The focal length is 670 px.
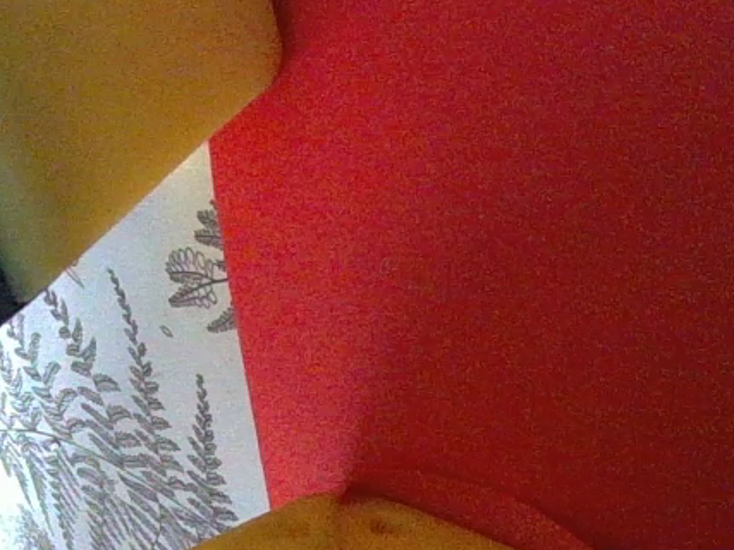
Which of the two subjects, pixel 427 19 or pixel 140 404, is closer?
pixel 427 19

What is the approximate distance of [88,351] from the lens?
14.0 centimetres

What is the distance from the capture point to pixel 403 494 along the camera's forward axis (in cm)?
8.7

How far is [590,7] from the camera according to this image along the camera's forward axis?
55mm

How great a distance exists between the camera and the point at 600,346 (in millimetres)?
63

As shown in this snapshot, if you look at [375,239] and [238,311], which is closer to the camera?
[375,239]

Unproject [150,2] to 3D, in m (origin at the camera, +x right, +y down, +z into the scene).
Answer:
(-0.020, -0.025, 0.061)

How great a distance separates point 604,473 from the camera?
0.067 m

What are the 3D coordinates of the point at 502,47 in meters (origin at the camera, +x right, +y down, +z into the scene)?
(0.012, -0.020, 0.060)

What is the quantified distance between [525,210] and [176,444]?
8.9 centimetres

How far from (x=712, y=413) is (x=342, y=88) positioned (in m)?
0.048

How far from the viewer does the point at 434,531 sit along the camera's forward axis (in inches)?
3.05

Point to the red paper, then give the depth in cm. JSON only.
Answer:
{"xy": [550, 203], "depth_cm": 6.2}

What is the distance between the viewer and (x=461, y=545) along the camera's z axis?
7.4 centimetres

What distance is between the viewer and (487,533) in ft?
0.255

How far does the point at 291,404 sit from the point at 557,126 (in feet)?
0.183

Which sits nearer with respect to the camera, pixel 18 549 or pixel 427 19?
pixel 427 19
